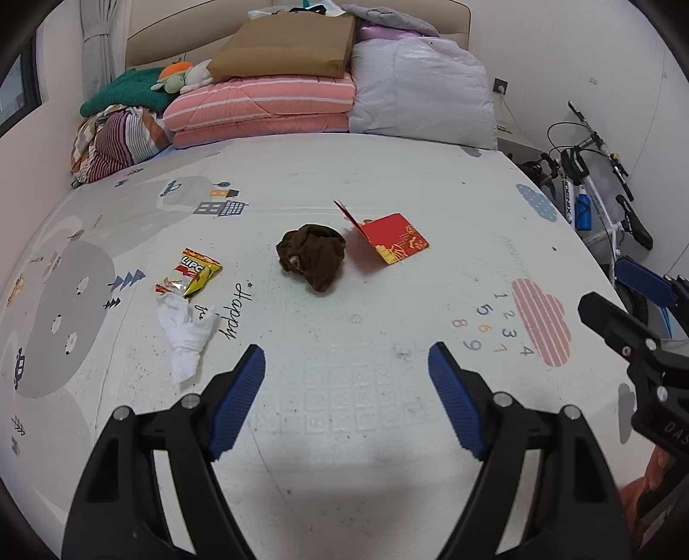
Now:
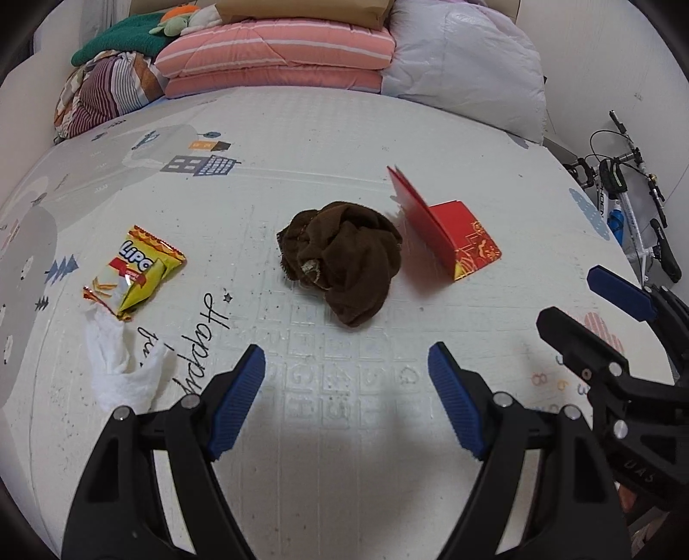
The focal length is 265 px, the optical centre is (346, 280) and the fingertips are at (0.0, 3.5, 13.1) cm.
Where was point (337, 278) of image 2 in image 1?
[307, 262]
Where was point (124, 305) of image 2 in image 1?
[186, 291]
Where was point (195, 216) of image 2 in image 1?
[224, 241]
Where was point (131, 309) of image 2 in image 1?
[190, 295]
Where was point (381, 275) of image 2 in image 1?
[330, 260]
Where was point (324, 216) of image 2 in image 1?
[298, 232]
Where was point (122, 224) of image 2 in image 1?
[174, 248]
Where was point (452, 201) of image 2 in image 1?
[393, 214]
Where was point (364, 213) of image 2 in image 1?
[321, 229]
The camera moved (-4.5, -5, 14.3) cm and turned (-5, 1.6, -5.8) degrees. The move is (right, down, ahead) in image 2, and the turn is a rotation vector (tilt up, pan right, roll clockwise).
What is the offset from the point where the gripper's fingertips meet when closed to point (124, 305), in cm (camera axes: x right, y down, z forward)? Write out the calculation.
Match in image 1: (186, 291)
Lens distortion: too large to triangulate
Estimated depth ≈ 14.7 cm
Right of the camera ≈ -16.8 cm
Down from the camera ≈ 1.9 cm
From the fingertips = (right, down, depth) - fingertips = (-16.8, 1.9, 14.7) - (0.0, 3.5, 13.1) = (-16.8, -1.6, 1.6) cm
If I closed now, would that point be between the fingertips? no
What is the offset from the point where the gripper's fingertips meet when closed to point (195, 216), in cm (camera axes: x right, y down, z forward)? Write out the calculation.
Match in image 1: (224, 241)
Lens distortion: too large to triangulate
Estimated depth ≈ 22.3 cm
Right of the camera ≈ -14.7 cm
Down from the camera ≈ -6.2 cm
From the fingertips = (right, down, depth) - fingertips = (-14.7, -6.2, 22.3) - (0.0, 3.5, 13.1) = (-14.7, -9.7, 9.2) cm
If I closed now, would that point be between the fingertips? no
